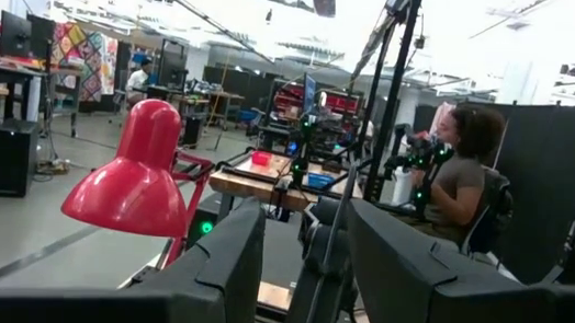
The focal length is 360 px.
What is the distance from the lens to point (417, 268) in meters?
0.065

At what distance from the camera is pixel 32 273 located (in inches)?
79.42

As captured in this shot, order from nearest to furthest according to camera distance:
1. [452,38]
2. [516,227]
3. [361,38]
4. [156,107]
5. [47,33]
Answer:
[156,107], [516,227], [47,33], [452,38], [361,38]

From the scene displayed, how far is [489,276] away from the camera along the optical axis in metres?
0.063

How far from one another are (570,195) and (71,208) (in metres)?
3.605

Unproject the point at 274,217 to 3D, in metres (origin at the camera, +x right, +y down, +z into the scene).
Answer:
(-0.063, 0.270, 1.727)

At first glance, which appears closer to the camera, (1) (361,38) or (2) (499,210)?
(2) (499,210)

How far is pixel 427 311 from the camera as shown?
61mm

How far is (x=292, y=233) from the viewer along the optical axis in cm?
160.3

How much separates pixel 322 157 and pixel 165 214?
240.4 centimetres

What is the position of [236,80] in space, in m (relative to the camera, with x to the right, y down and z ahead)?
(-0.850, -1.347, 5.854)

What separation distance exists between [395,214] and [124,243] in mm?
1949

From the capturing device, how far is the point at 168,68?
5609mm

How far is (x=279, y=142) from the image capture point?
3.094 m

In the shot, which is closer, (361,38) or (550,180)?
(550,180)

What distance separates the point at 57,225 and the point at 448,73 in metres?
5.049

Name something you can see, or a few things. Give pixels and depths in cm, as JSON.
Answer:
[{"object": "person", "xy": [461, 180], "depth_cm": 194.6}]

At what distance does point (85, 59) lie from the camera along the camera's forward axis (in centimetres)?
527.3
